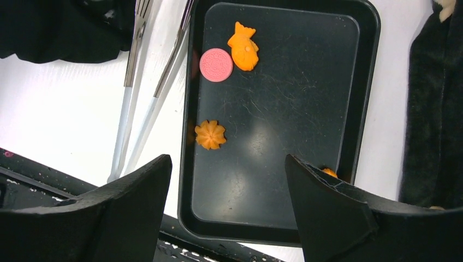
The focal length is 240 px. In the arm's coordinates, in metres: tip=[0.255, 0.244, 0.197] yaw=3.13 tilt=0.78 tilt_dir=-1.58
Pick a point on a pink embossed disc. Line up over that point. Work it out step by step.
Pink embossed disc: pixel (216, 62)
Where the gripper would land: (229, 129)
Offset right in the picture ≈ -0.018 m
Offset up in the picture ≈ 0.093 m
Picture right, in the arm's axes = (cos(yaw), sin(yaw)) = (cos(3.13), sin(3.13)) = (-1.000, 0.012)
Picture up, in the arm's axes = (-sin(yaw), cos(yaw)) = (-0.012, -1.000)
Move = offset right × picture right + offset up × picture up = -0.018 × (-1.000, 0.012) + 0.093 × (-0.012, -1.000) = (0.017, -0.093) m
Target = tip + move = (0.255, 0.244) + (0.017, -0.093) = (0.272, 0.151) m
Distance to move = √(0.017² + (-0.093)²) = 0.095 m
Lined up to begin with (within 0.02 m)? 0.095 ≥ 0.02, so no
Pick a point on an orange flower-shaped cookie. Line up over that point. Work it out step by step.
Orange flower-shaped cookie: pixel (209, 131)
Where the gripper would land: (229, 129)
Offset right in the picture ≈ -0.028 m
Offset up in the picture ≈ -0.001 m
Picture right, in the arm's axes = (cos(yaw), sin(yaw)) = (cos(3.13), sin(3.13)) = (-1.000, 0.012)
Picture up, in the arm's axes = (-sin(yaw), cos(yaw)) = (-0.012, -1.000)
Move = offset right × picture right + offset up × picture up = -0.028 × (-1.000, 0.012) + (-0.001) × (-0.012, -1.000) = (0.028, 0.001) m
Target = tip + move = (0.255, 0.244) + (0.028, 0.001) = (0.283, 0.245) m
Distance to move = √(0.028² + 0.001²) = 0.028 m
Lined up to begin with (within 0.02 m)? 0.028 ≥ 0.02, so no
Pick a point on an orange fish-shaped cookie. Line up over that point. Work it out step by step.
Orange fish-shaped cookie: pixel (245, 48)
Where the gripper would land: (229, 129)
Offset right in the picture ≈ 0.021 m
Offset up in the picture ≈ 0.108 m
Picture right, in the arm's axes = (cos(yaw), sin(yaw)) = (cos(3.13), sin(3.13)) = (-1.000, 0.012)
Picture up, in the arm's axes = (-sin(yaw), cos(yaw)) = (-0.012, -1.000)
Move = offset right × picture right + offset up × picture up = 0.021 × (-1.000, 0.012) + 0.108 × (-0.012, -1.000) = (-0.022, -0.108) m
Target = tip + move = (0.255, 0.244) + (-0.022, -0.108) = (0.233, 0.136) m
Distance to move = √((-0.022)² + (-0.108)²) = 0.110 m
Lined up to begin with (within 0.02 m)? 0.110 ≥ 0.02, so no
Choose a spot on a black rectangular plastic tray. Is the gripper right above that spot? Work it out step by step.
Black rectangular plastic tray: pixel (288, 106)
Where the gripper would land: (229, 129)
Offset right in the picture ≈ 0.083 m
Offset up in the picture ≈ 0.033 m
Picture right, in the arm's axes = (cos(yaw), sin(yaw)) = (cos(3.13), sin(3.13)) = (-1.000, 0.012)
Picture up, in the arm's axes = (-sin(yaw), cos(yaw)) = (-0.012, -1.000)
Move = offset right × picture right + offset up × picture up = 0.083 × (-1.000, 0.012) + 0.033 × (-0.012, -1.000) = (-0.083, -0.032) m
Target = tip + move = (0.255, 0.244) + (-0.083, -0.032) = (0.172, 0.212) m
Distance to move = √((-0.083)² + (-0.032)²) = 0.089 m
Lined up (within 0.02 m)? 0.089 ≥ 0.02, so no
